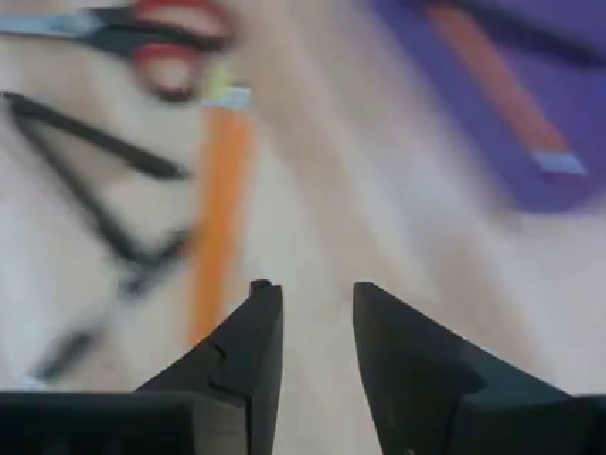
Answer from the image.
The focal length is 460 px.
Depth estimate for the orange pencil at (223, 217), please. (Unit: centimetres) 27.6 cm
I'd like the distance from the camera to the surface at (268, 312). (Unit: centimetres) 8.6 cm
I'm checking: the surface at (538, 328) further than 60 cm from the camera? Yes or no? no
is the camera less than 60 cm away from the surface at (327, 428)
Yes or no? yes
Is it more than 20 cm from the camera to the surface at (585, 158)? Yes or no? yes
For this image, determine the depth of the surface at (351, 231). (Unit: centimetres) 27.3 cm
Estimate, in the real 3D scene, the distance from the surface at (351, 231) to the orange pencil at (223, 217). (Unit: centimetres) 7.7 cm
